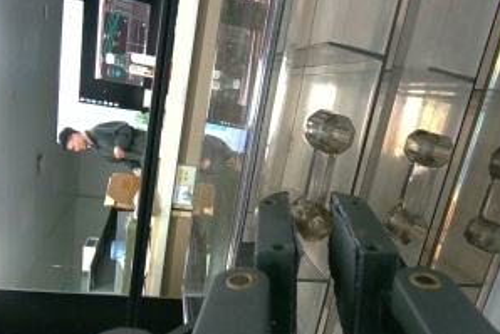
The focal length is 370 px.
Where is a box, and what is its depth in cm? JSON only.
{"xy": [123, 185], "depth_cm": 159.7}
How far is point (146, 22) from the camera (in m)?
1.54
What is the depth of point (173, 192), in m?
1.40
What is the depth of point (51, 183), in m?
3.34
